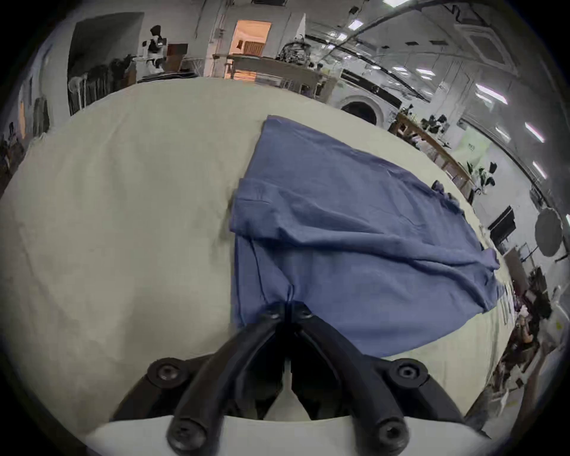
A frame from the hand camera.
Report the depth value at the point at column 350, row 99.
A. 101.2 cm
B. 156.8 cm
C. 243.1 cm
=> A. 101.2 cm
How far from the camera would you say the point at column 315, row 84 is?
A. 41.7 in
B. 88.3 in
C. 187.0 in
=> A. 41.7 in
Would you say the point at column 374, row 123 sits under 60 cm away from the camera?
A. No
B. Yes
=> A. No
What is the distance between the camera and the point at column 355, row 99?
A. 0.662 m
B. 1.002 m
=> B. 1.002 m
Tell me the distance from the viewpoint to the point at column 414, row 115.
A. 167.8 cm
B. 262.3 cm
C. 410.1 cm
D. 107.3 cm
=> C. 410.1 cm
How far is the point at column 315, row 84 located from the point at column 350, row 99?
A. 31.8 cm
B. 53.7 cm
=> A. 31.8 cm
